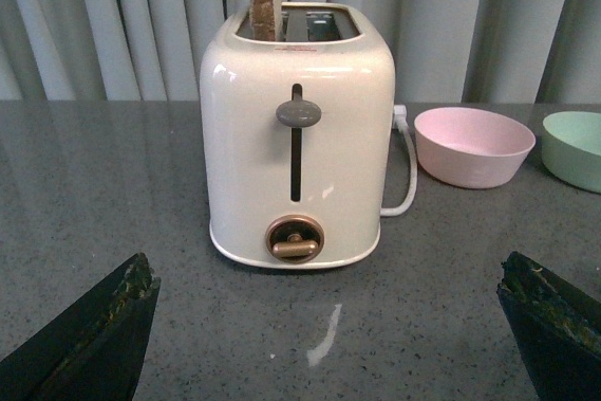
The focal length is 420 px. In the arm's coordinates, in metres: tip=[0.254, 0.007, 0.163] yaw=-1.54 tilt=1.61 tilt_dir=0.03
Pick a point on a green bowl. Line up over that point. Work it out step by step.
Green bowl: at (573, 161)
Going straight down, the gripper lands: below the picture
Error right in the picture ~ 0.277 m
Error up in the picture ~ 0.286 m
Picture right, in the arm's axes = (cos(yaw), sin(yaw)) = (cos(-1.54), sin(-1.54)) = (0.031, -1.000)
Picture up, in the arm's axes = (-sin(yaw), cos(yaw)) = (1.000, 0.031)
Move = error right * picture right + error up * picture up = 0.277 * (0.031, -1.000) + 0.286 * (1.000, 0.031) = (0.295, -0.268) m
Target = tip + move = (0.254, 0.007) + (0.295, -0.268) = (0.549, -0.261) m
Length of the move = sqrt(0.295**2 + (-0.268)**2) = 0.399 m
Lined up already (within 0.02 m)? 0.399 >= 0.02, so no
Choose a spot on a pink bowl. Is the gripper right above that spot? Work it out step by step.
Pink bowl: at (459, 137)
Going straight down, the gripper lands: below the picture
Error right in the picture ~ 0.198 m
Error up in the picture ~ 0.367 m
Picture right, in the arm's axes = (cos(yaw), sin(yaw)) = (cos(-1.54), sin(-1.54)) = (0.031, -1.000)
Picture up, in the arm's axes = (-sin(yaw), cos(yaw)) = (1.000, 0.031)
Move = error right * picture right + error up * picture up = 0.198 * (0.031, -1.000) + 0.367 * (1.000, 0.031) = (0.373, -0.187) m
Target = tip + move = (0.254, 0.007) + (0.373, -0.187) = (0.627, -0.180) m
Length of the move = sqrt(0.373**2 + (-0.187)**2) = 0.417 m
Lined up (within 0.02 m)? 0.417 >= 0.02, so no
